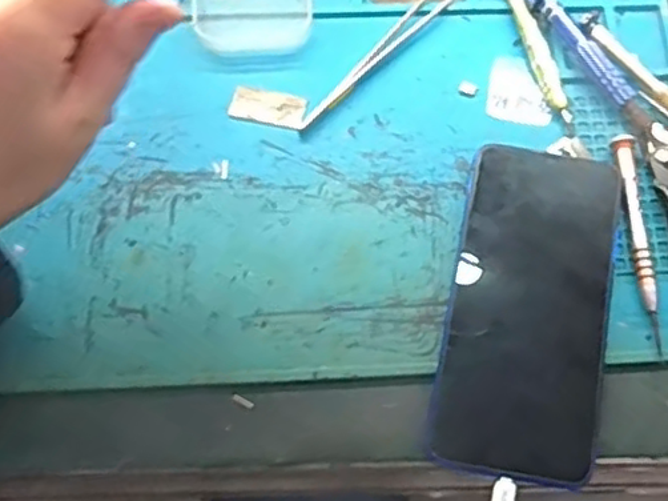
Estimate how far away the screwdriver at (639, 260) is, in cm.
39.3
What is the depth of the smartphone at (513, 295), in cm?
37.4
